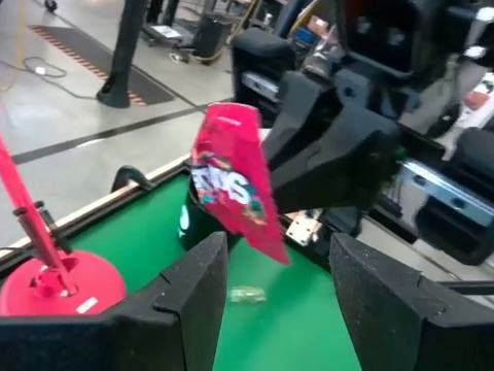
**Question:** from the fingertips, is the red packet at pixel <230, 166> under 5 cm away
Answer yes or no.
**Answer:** Yes

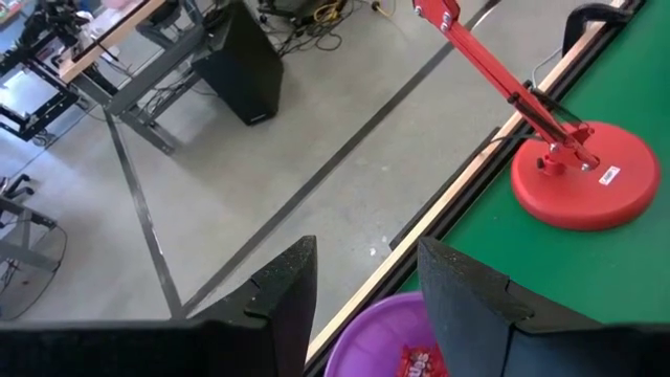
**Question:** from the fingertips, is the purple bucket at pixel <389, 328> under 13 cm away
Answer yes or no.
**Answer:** No

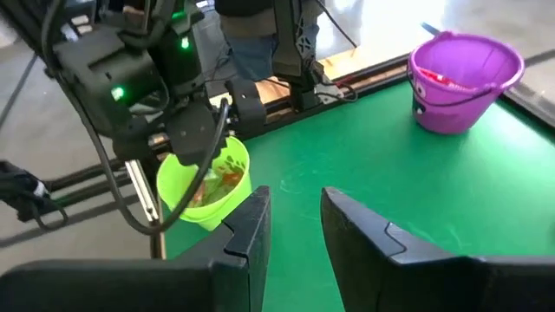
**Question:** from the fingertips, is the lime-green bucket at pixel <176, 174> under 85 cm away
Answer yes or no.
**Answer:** Yes

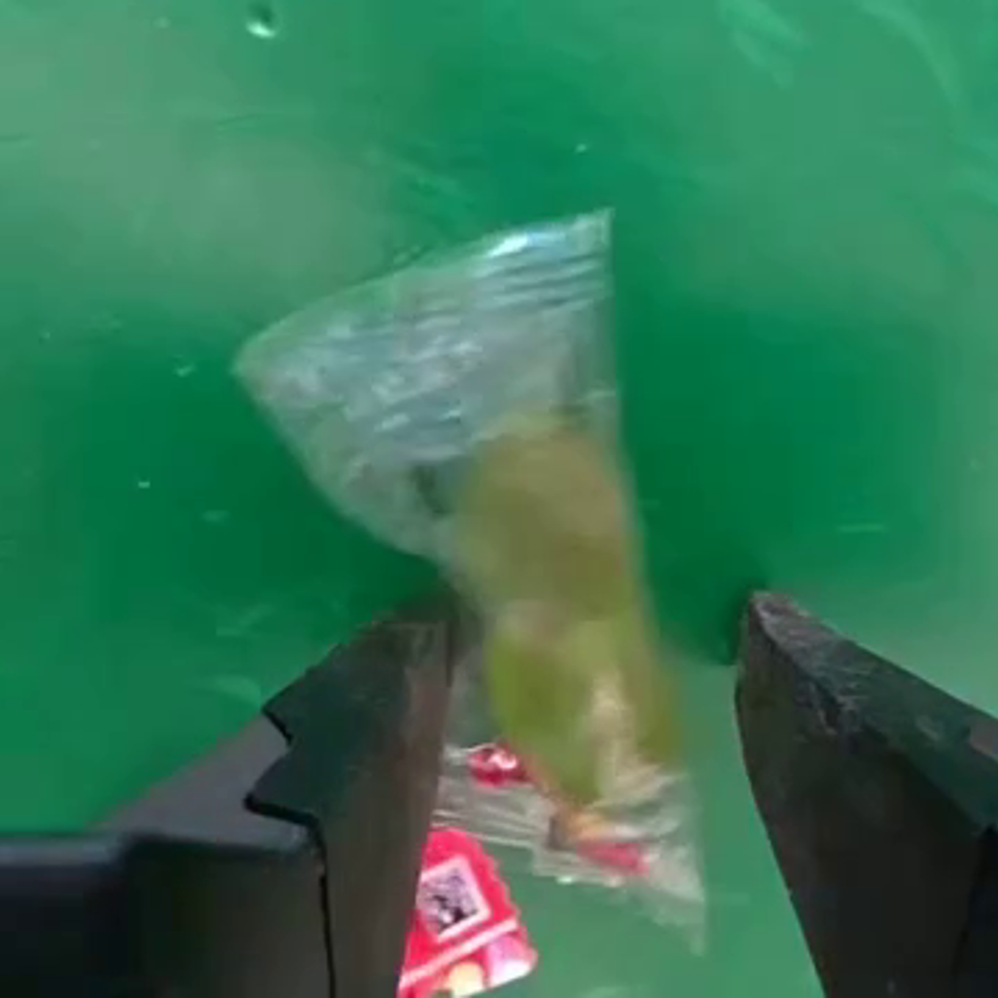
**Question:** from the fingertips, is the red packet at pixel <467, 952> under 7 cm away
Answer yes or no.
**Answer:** Yes

